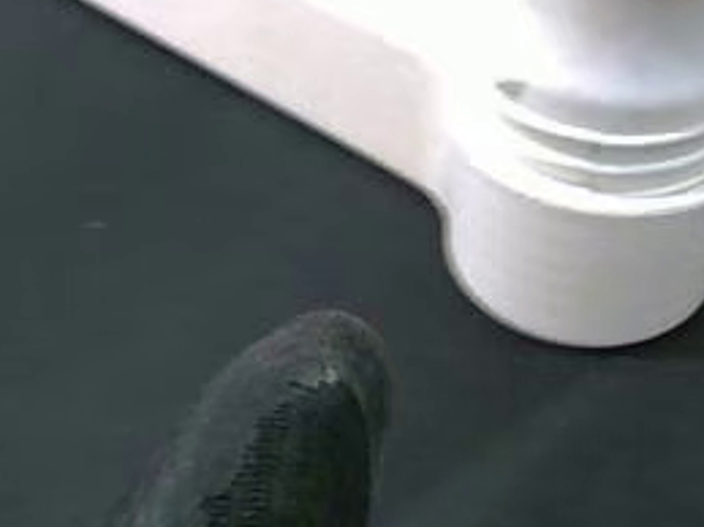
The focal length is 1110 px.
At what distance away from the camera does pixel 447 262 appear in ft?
0.80

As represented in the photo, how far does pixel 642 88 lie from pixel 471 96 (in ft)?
0.12

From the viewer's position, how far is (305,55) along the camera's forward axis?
27.0 cm

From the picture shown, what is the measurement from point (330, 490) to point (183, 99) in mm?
219

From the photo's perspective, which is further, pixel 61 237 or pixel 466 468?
pixel 61 237

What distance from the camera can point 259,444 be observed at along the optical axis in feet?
0.26

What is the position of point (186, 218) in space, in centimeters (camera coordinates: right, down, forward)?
(-3.6, -1.0, 25.5)

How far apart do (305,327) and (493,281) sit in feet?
0.44

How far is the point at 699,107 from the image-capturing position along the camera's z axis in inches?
7.51

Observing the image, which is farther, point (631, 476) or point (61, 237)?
point (61, 237)

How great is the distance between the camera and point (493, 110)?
0.20 meters

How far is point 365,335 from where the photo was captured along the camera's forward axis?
3.78 inches

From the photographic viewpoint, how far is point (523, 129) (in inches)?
7.92

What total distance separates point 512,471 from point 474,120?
6.6cm

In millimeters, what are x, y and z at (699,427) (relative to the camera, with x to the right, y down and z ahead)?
(68, 33, 212)

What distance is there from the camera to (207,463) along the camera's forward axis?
0.08 m

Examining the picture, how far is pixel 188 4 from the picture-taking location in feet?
0.96

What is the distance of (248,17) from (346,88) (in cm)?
3.4

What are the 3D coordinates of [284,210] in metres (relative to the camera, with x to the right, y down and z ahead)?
(-0.015, -0.012, 0.256)
